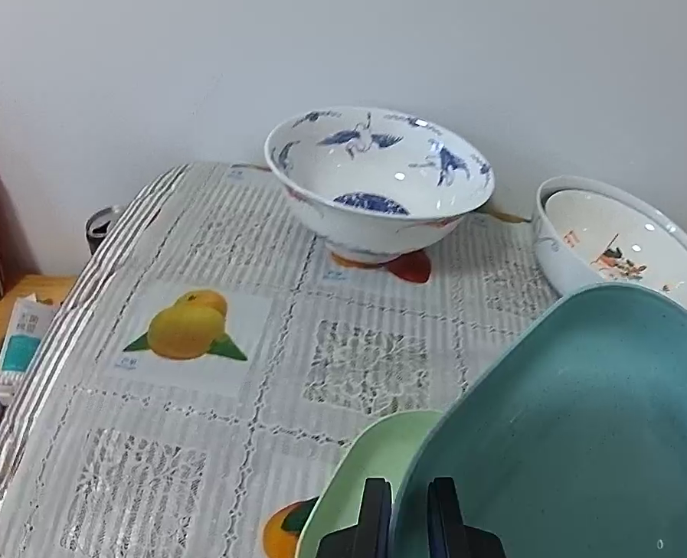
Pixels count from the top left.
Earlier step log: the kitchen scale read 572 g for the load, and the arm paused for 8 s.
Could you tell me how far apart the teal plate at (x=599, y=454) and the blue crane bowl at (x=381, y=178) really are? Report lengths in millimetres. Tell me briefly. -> 346 millimetres
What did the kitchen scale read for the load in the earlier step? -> The kitchen scale read 572 g.
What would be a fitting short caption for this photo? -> Gripper holding dishware above a table
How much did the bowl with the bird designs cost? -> Can't tell from the photo
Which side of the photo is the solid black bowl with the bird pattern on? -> No side; the bird-patterned bowl is white
